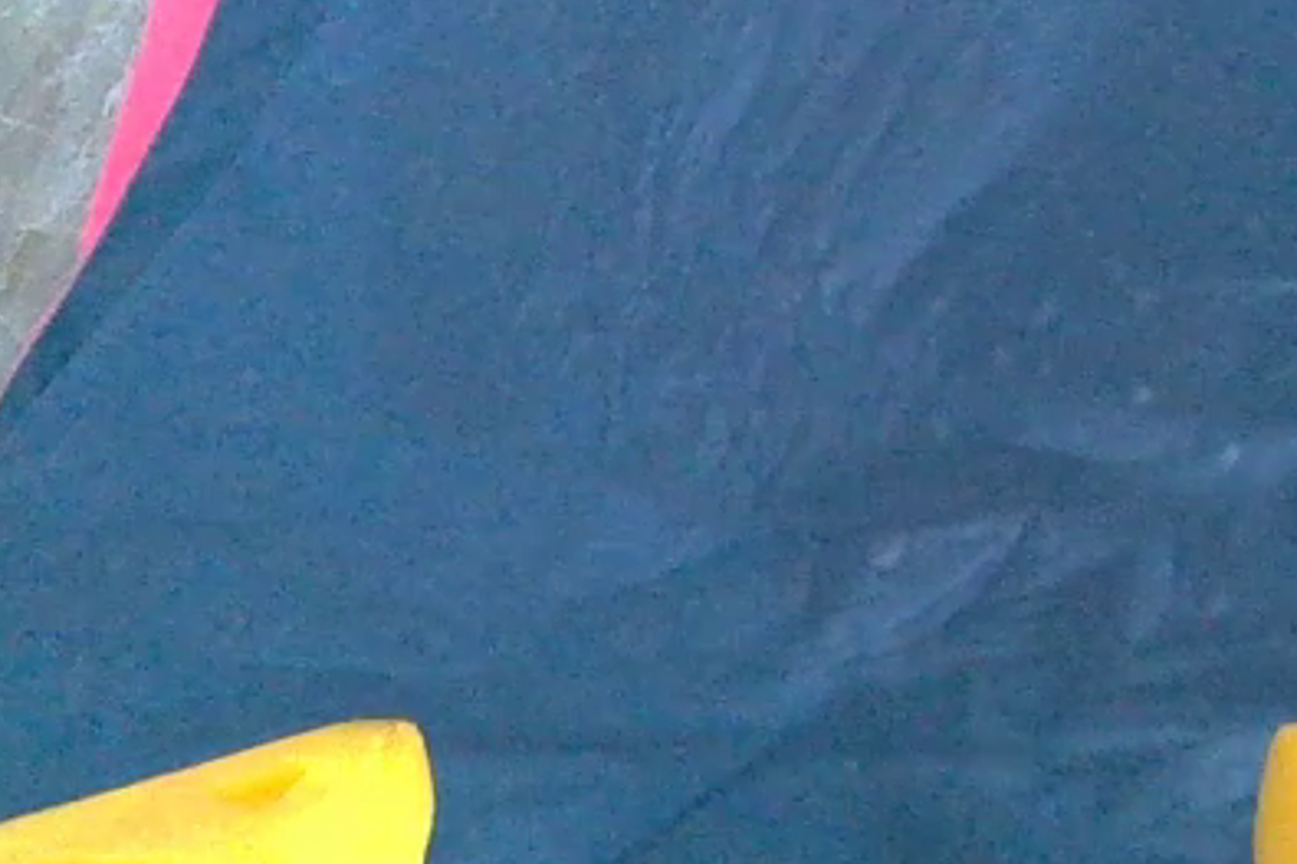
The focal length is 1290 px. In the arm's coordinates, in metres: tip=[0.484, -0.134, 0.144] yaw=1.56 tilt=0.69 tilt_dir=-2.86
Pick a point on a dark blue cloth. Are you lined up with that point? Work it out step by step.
Dark blue cloth: pixel (871, 317)
Where the gripper would land if it went straight down: (965, 705)
Error right in the picture: about -0.011 m
Error up in the picture: about 0.047 m
Picture right, in the arm's axes = (cos(yaw), sin(yaw)) = (cos(1.56), sin(1.56)) = (0.011, 1.000)
Picture up, in the arm's axes = (-sin(yaw), cos(yaw)) = (-1.000, 0.011)
Move = error right * picture right + error up * picture up = -0.011 * (0.011, 1.000) + 0.047 * (-1.000, 0.011) = (-0.047, -0.010) m
Target = tip + move = (0.484, -0.134) + (-0.047, -0.010) = (0.437, -0.144) m
Distance to move = sqrt((-0.047)^2 + (-0.010)^2) = 0.048 m
Lined up (within 0.02 m)? 0.048 >= 0.02, so no
